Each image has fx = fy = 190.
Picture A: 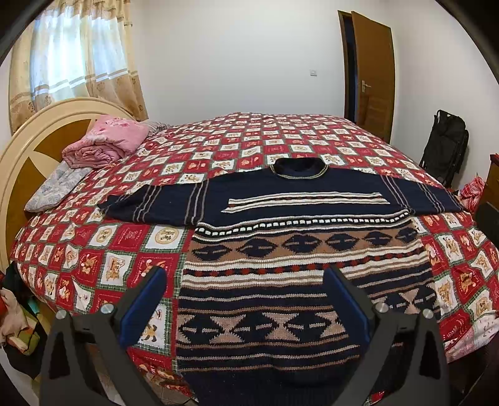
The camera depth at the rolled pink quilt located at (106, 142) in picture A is 82.6 cm.
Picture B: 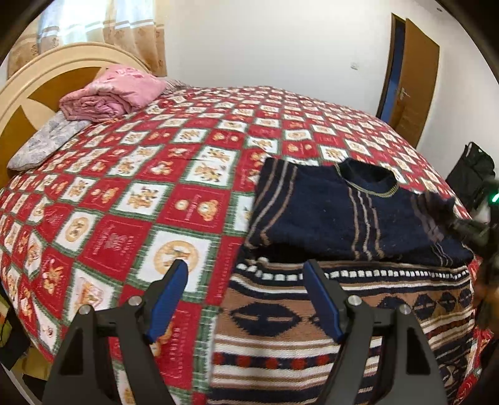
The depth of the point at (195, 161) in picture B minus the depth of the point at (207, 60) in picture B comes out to -119.3 cm.
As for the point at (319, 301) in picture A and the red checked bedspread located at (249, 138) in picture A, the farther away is the red checked bedspread located at (249, 138) in picture A.
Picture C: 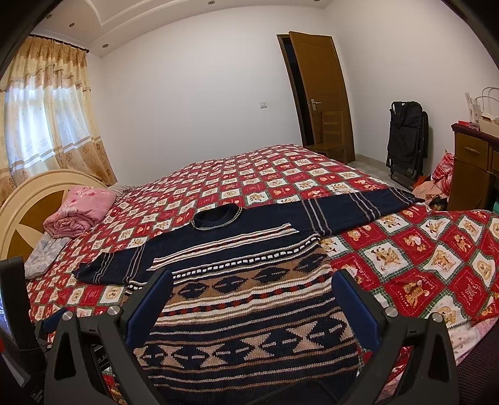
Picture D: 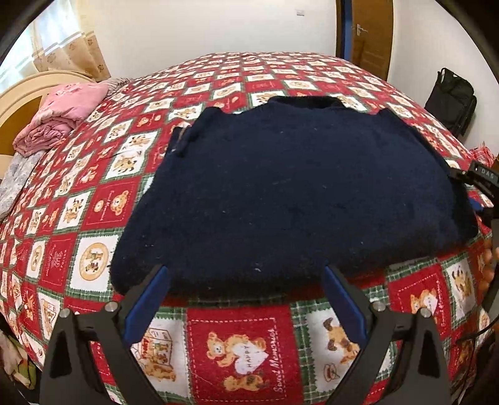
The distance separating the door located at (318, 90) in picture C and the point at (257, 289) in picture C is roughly 260.2 cm.
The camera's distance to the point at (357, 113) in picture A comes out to 189.6 cm.
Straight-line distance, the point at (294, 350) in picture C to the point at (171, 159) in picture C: 245.8 cm.
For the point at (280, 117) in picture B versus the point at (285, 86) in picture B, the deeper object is the point at (285, 86) in picture B.
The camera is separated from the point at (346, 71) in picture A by 169.2 cm.
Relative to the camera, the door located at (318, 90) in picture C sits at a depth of 202.4 cm.
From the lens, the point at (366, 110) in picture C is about 209.0 cm away.
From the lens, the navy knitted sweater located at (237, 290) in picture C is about 33.2 cm away.
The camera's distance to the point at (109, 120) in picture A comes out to 100.6 cm.
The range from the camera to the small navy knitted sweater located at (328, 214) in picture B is 24.2 cm.
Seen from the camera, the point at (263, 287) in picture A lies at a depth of 26.0 cm.
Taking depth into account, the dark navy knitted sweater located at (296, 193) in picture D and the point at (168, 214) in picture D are 11.6 cm apart.
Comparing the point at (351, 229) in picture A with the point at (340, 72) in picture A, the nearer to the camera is the point at (351, 229) in picture A.
